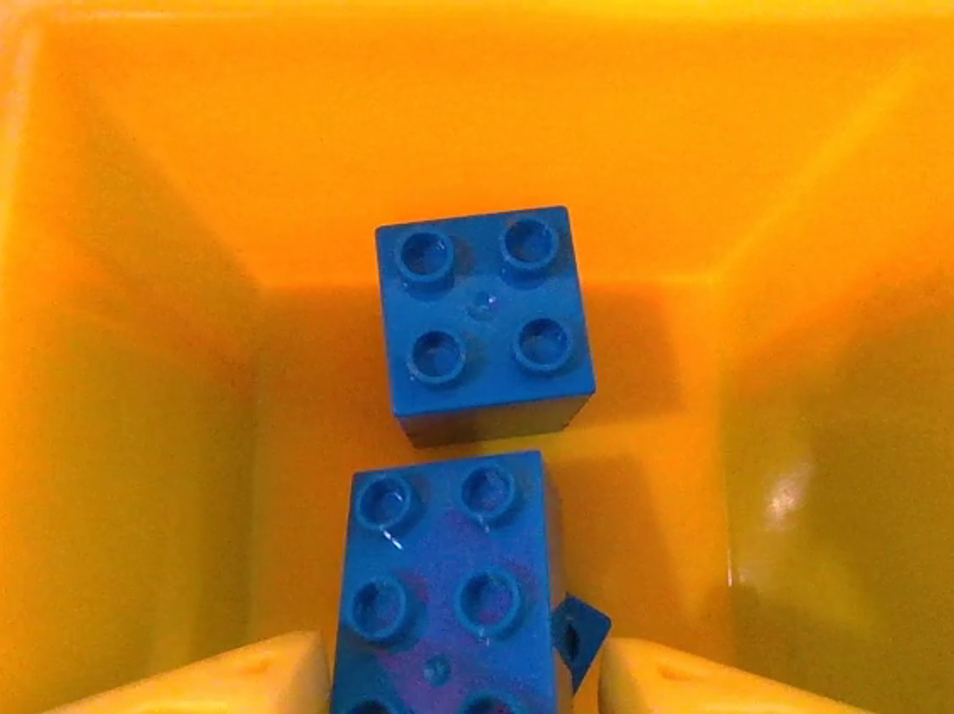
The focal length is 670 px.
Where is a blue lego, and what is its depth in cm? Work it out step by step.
Location: (482, 297)
Opposite edges: (386, 338), (583, 315)
Span in the image = √((583 - 386)² + (338 - 315)²) = 198 px
Actual span ≈ 3.0 cm
Distance from the camera = focal length × actual span / span in the image = 670 × 3.0 / 198 = 10.2 cm
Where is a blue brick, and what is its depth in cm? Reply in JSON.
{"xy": [581, 626], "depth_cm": 10.6}
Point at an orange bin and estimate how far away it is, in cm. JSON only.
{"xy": [165, 178], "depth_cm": 9.6}
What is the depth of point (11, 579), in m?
0.07
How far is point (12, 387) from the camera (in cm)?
6.8
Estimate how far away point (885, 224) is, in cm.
8.6
